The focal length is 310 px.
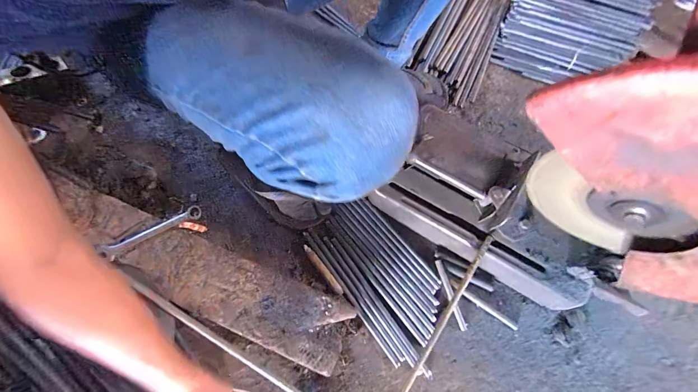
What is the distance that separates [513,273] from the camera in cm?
60.3

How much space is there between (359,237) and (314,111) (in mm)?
482

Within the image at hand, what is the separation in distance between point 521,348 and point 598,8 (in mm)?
952

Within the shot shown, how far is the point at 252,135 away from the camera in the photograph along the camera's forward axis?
0.24m

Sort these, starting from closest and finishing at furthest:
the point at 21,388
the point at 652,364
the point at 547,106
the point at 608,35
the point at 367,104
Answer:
1. the point at 367,104
2. the point at 547,106
3. the point at 21,388
4. the point at 652,364
5. the point at 608,35

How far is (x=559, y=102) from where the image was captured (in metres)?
0.28

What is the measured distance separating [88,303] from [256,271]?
27.0 centimetres

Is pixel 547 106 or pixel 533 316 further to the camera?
pixel 533 316

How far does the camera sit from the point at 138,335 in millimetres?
369

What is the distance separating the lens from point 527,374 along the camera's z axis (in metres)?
0.59

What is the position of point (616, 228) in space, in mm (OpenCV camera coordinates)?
(336, 40, 391)

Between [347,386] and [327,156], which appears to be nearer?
[327,156]

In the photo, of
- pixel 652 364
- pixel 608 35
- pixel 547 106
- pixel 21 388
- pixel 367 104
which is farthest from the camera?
pixel 608 35

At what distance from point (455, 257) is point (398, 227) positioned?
131mm

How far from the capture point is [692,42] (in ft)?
0.85

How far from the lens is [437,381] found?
582 mm

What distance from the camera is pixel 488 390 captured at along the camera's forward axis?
22.96 inches

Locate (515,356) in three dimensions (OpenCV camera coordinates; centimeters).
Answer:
(31.9, 30.7, 59.7)

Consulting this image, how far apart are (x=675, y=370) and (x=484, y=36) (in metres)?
0.87

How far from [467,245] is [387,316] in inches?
8.27

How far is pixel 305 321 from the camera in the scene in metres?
0.56

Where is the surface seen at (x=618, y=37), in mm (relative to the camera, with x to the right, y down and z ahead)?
(743, -436, 859)
